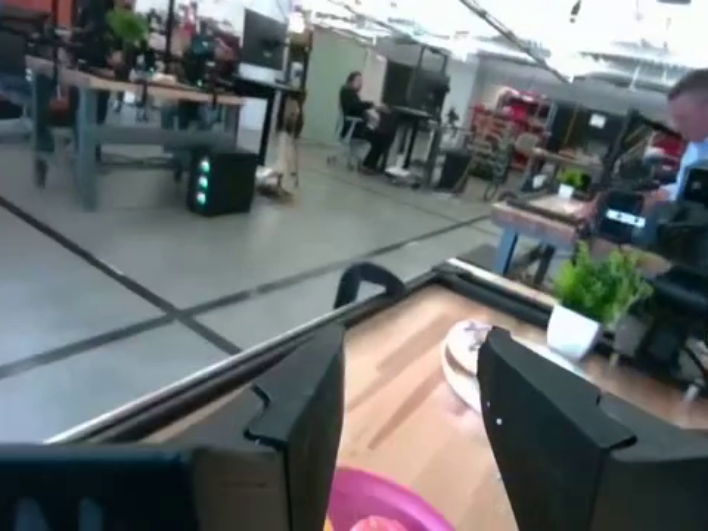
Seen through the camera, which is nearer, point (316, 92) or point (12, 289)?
point (12, 289)

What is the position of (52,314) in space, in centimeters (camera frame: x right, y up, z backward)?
(-132.3, -21.8, -214.7)

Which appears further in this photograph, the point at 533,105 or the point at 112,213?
the point at 533,105

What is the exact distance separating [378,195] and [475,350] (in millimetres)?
4897

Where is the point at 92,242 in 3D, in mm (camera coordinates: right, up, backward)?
(-1585, 138, -2964)

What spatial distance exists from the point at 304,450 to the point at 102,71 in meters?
3.638

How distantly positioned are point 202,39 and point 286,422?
13.011ft

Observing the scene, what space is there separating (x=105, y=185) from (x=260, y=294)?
7.137 ft

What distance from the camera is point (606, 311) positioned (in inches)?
25.78

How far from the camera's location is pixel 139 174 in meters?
4.577

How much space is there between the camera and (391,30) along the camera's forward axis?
17.806ft

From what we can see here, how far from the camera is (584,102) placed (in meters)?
5.064

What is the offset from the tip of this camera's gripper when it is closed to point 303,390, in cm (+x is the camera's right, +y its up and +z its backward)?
(-2.3, 0.1, 3.5)

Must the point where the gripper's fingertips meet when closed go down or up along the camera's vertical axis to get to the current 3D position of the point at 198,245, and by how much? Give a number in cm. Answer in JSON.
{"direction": "up", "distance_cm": 15.4}

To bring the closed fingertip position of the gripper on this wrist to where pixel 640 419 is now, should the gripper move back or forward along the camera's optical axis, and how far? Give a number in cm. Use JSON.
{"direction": "back", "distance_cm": 4.5}

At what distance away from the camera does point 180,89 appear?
316.5 cm

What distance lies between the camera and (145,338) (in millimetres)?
2119

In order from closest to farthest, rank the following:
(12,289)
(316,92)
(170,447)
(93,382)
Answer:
(170,447), (93,382), (12,289), (316,92)

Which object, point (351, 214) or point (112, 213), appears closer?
point (112, 213)

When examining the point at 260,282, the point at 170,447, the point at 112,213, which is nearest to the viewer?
the point at 170,447

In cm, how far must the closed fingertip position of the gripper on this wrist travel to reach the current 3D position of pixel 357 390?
42.0

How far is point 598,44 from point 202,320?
4994 mm

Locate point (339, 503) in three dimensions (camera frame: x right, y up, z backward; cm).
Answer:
(-1.0, -18.1, -36.0)

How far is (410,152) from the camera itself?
5.513 metres

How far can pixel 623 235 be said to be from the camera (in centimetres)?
56.5

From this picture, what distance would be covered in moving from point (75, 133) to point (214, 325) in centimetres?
214.6

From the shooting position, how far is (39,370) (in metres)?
1.785
